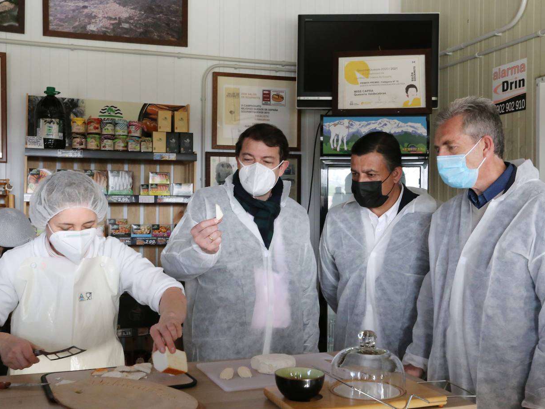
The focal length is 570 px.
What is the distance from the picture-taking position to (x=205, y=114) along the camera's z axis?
4.62 meters

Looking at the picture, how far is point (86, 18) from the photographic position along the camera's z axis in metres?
4.33

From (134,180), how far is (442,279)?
2.81 m

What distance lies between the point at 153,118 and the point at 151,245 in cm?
98

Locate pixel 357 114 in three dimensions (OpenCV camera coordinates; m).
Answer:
(0.61, -0.65, 4.12)

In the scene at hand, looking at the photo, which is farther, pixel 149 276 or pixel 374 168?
pixel 374 168

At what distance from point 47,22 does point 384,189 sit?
9.87 ft

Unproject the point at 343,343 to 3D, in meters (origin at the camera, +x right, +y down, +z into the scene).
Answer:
(0.33, 0.65, 2.67)

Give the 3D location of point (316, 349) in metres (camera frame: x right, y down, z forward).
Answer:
(0.20, 0.67, 2.62)

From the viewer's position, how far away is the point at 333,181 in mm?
4223

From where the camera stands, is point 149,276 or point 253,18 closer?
point 149,276

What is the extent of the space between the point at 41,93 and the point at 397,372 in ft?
11.8

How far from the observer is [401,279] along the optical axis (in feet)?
8.37

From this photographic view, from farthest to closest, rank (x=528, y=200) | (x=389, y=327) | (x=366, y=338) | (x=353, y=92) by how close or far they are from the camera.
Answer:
1. (x=353, y=92)
2. (x=389, y=327)
3. (x=528, y=200)
4. (x=366, y=338)

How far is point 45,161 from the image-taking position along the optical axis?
417 centimetres

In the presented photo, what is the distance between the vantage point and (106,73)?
4396 mm

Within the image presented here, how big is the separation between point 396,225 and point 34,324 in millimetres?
1562

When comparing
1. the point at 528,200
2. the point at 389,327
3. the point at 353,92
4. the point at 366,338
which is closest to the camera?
the point at 366,338

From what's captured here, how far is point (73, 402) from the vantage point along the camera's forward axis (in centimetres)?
133

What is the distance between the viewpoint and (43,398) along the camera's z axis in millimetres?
1417

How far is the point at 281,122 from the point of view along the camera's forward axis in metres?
4.77

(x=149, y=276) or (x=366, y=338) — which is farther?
(x=149, y=276)

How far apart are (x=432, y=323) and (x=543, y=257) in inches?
22.3
